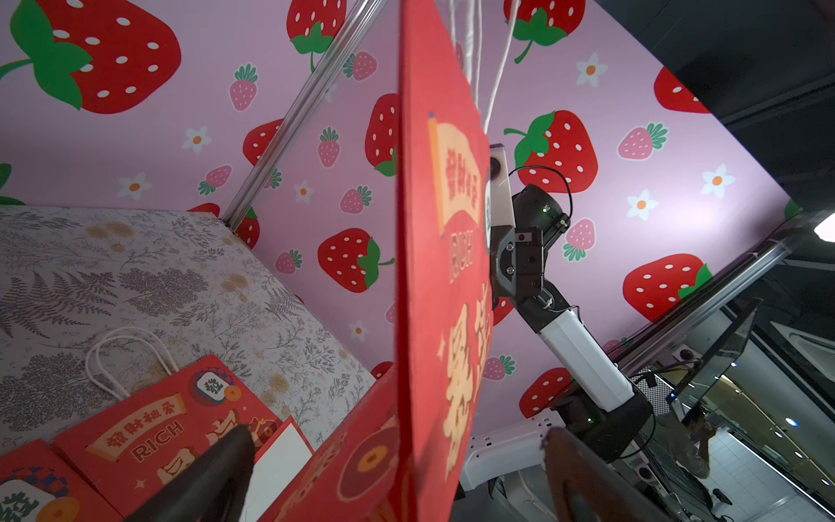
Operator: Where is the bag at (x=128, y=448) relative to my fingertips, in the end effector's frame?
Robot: 32.1 centimeters left, 23.4 centimeters down, 15.1 centimeters forward.
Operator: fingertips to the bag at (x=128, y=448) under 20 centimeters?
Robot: Nope.
